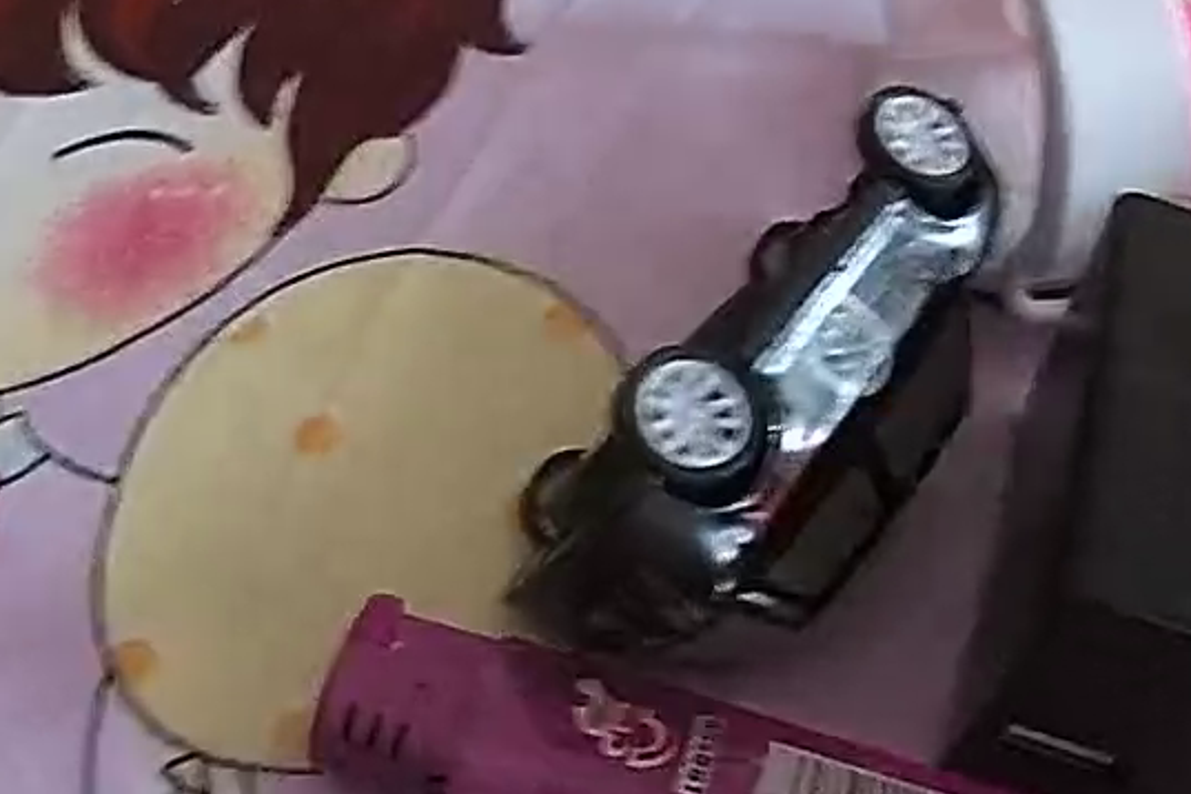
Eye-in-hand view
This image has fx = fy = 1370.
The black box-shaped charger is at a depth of 0.09m.
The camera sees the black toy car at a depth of 0.12m.
